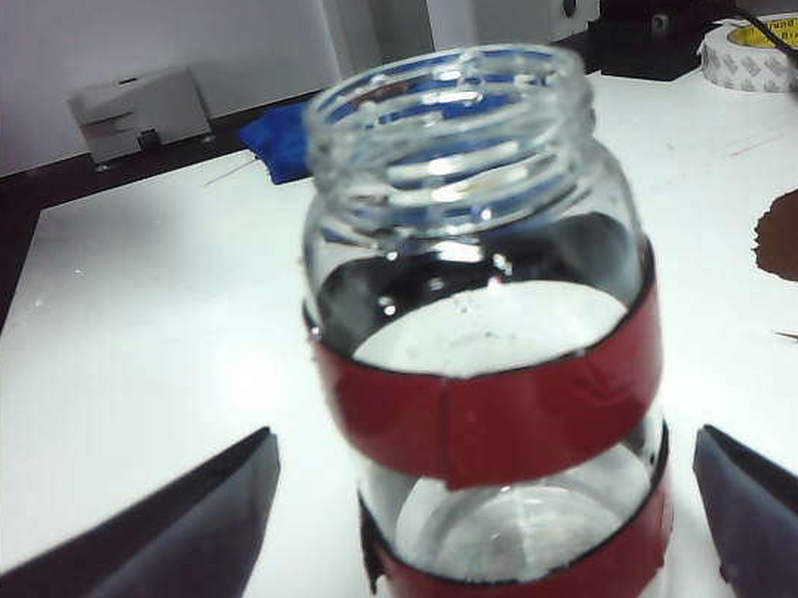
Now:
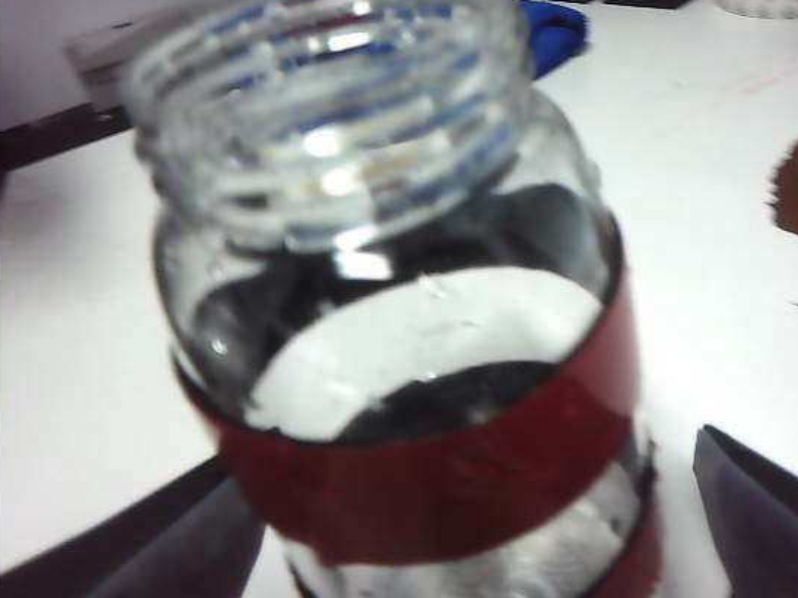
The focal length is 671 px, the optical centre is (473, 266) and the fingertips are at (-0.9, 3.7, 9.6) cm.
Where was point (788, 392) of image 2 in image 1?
[772, 405]
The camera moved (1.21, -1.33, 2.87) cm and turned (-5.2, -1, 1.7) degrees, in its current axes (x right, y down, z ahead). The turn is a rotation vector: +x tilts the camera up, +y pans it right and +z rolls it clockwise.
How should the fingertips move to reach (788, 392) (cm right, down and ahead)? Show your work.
Same point in image 1: (772, 405)
Lens distortion: small
Without the rotation = (772, 405) rotated by (5.2, 1, -1.7) degrees = (785, 334)
Parallax in y = 334 - 392 = -58 px
Pixels from centre = 334 - 266 = 68 px
Depth = (focal length × move down - pixels from centre × move ahead) / parallax = (671 × (-1.33) - 68 × 2.87) / (-58) = (-892.43 - 195.16) / (-58) = -1087.59 / (-58) = 18.8 cm
Right of the camera = (x - centre x) × depth / focal length = (788 - 473) × 18.8 / 671 = 8.8 cm
Down from the camera = (y - centre y) × depth / focal length = (392 - 266) × 18.8 / 671 = 3.5 cm
From the fingertips = (right, down, depth) - fingertips = (8.8, 3.5, 18.8) - (-0.9, 3.7, 9.6) = (9.7, -0.2, 9.2) cm
Between the fingers? no
